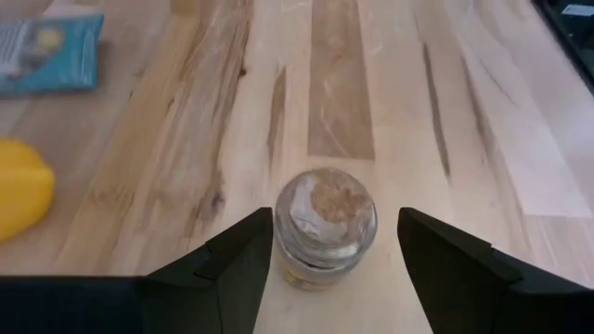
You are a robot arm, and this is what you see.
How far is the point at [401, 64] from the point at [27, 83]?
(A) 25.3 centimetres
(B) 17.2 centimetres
(A)
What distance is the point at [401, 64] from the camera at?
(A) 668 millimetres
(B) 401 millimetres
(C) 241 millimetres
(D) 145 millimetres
(C)
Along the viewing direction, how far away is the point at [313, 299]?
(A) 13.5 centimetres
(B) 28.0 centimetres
(A)
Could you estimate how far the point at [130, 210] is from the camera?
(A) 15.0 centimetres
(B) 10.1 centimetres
(A)
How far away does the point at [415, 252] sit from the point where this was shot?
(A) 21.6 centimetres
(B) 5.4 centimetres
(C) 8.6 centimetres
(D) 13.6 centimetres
(C)
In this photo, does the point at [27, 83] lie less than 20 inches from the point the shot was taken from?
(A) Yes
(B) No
(A)
